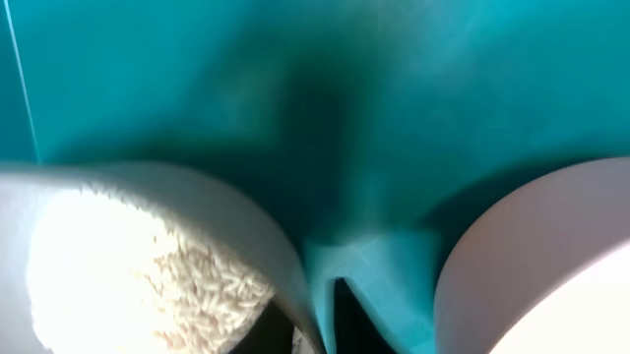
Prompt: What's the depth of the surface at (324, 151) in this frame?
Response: 0.103m.

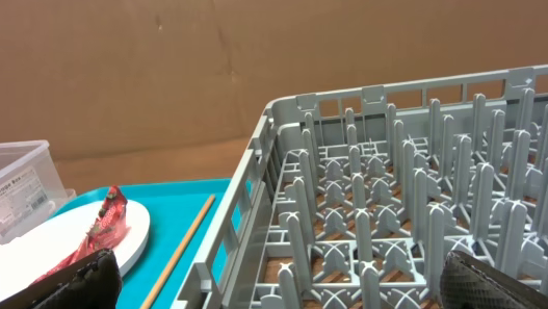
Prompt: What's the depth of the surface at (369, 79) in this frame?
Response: 0.573m.

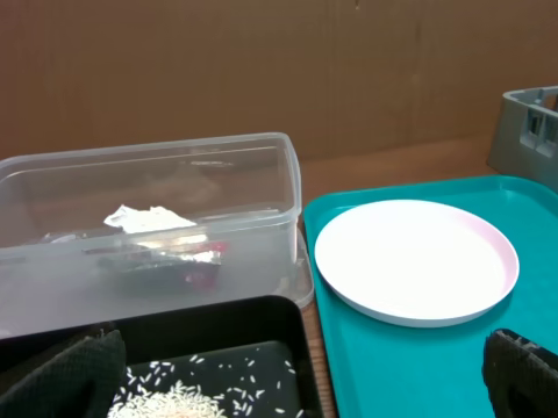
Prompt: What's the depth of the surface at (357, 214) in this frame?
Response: 0.420m.

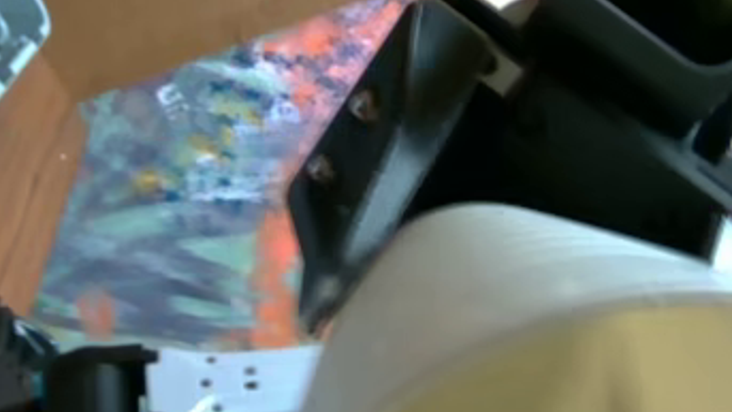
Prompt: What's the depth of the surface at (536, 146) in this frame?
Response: 0.176m.

